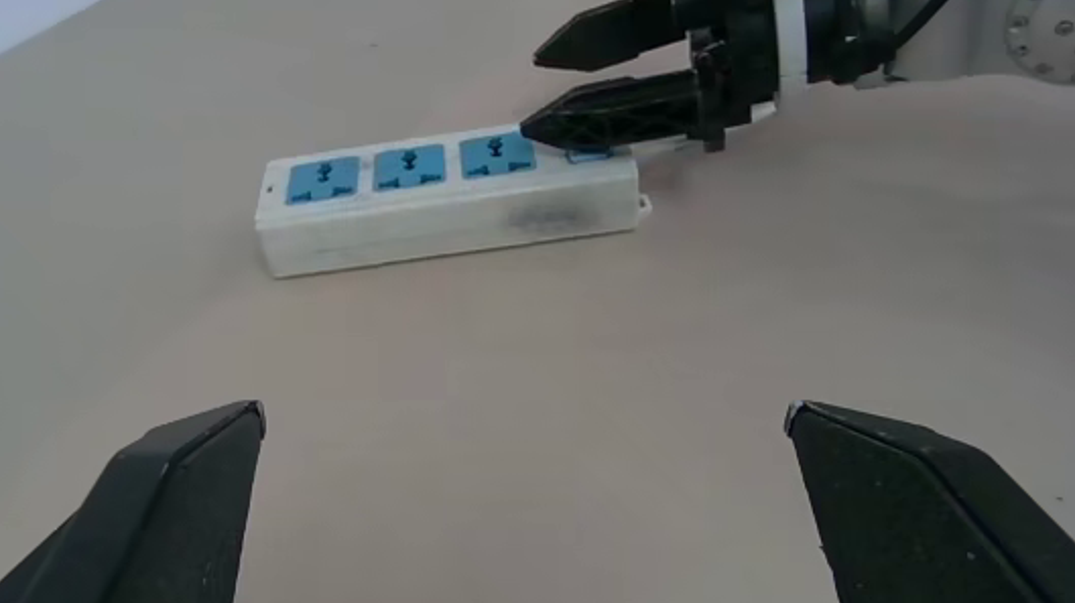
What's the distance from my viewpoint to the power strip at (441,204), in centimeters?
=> 36.0 cm
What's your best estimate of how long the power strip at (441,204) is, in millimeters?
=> 173 mm
